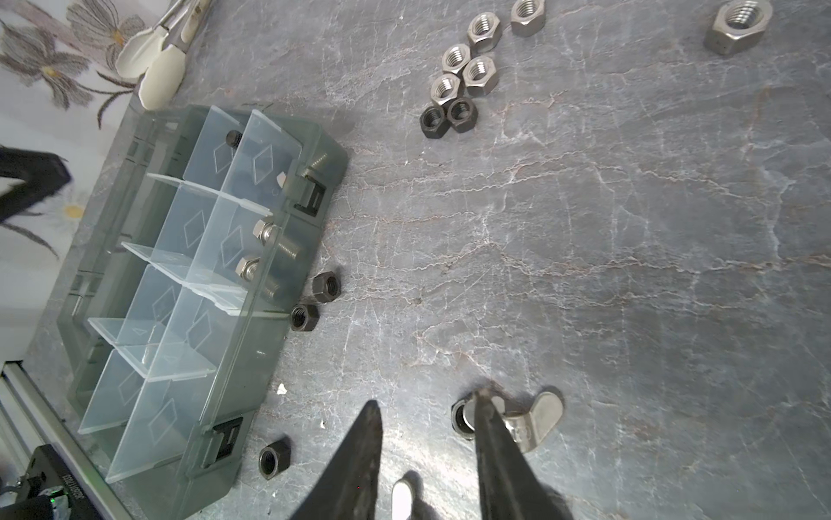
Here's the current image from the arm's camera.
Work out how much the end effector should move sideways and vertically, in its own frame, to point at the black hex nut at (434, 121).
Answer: right by 0.010 m, up by 0.067 m
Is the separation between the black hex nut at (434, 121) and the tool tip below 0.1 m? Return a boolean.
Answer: false
